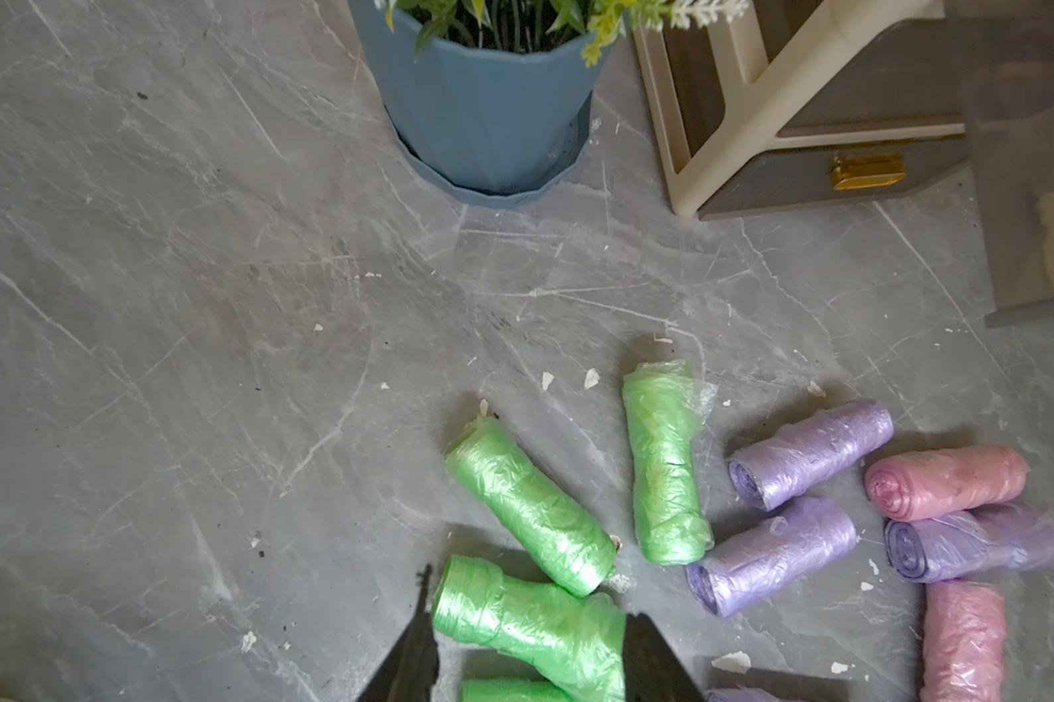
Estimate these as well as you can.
Going straight to the pink roll near (x=922, y=486) from the potted plant, does the wrist move toward the image's left or right side?
Right
To move the view from the potted plant over to the stored lilac roll near (x=810, y=450), should the frame pan right or left?
Right
To put the stored lilac roll near (x=810, y=450) at the image centre by sliding the object itself, should it move right or left?
Left
With a depth crop keeping only points farther than some threshold, which of the stored lilac roll near (x=810, y=450) or the potted plant could be kept while the other is removed?
The stored lilac roll
Which image half, right or left, should the arm drop a lid in so it shares a side with the pink roll near (x=922, y=486)?
Right
